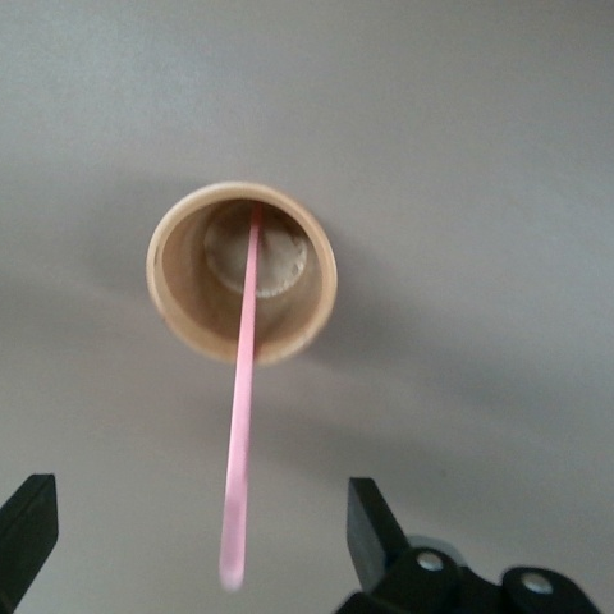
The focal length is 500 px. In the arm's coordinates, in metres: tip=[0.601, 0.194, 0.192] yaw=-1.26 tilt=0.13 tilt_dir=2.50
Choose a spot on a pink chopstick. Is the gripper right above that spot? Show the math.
Pink chopstick: pixel (234, 511)
Spot straight below the gripper: (249, 344)
Offset right in the picture ~ 0.008 m, after correcting for the viewing angle (in raw pixels, the point is left of the landing spot)
Offset up in the picture ~ -0.011 m
Picture right, in the arm's axes = (cos(yaw), sin(yaw)) = (cos(-1.26), sin(-1.26)) = (0.306, -0.952)
Picture up, in the arm's axes = (-sin(yaw), cos(yaw)) = (0.952, 0.306)
Move = offset right * picture right + offset up * picture up = 0.008 * (0.306, -0.952) + (-0.011) * (0.952, 0.306) = (-0.008, -0.011) m
Goal = tip + move = (0.601, 0.194) + (-0.008, -0.011) = (0.593, 0.183) m
Distance to move = sqrt((-0.008)**2 + (-0.011)**2) = 0.014 m
Lined up (within 0.02 m)? 0.014 < 0.02, so yes
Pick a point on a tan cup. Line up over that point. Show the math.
Tan cup: pixel (195, 265)
Spot straight below the gripper: (249, 344)
Offset right in the picture ~ -0.027 m
Offset up in the picture ~ 0.061 m
Picture right, in the arm's axes = (cos(yaw), sin(yaw)) = (cos(-1.26), sin(-1.26)) = (0.306, -0.952)
Picture up, in the arm's axes = (-sin(yaw), cos(yaw)) = (0.952, 0.306)
Move = offset right * picture right + offset up * picture up = -0.027 * (0.306, -0.952) + 0.061 * (0.952, 0.306) = (0.050, 0.044) m
Goal = tip + move = (0.601, 0.194) + (0.050, 0.044) = (0.651, 0.238) m
Distance to move = sqrt(0.050**2 + 0.044**2) = 0.067 m
Lined up to begin with (within 0.02 m)? 0.067 >= 0.02, so no
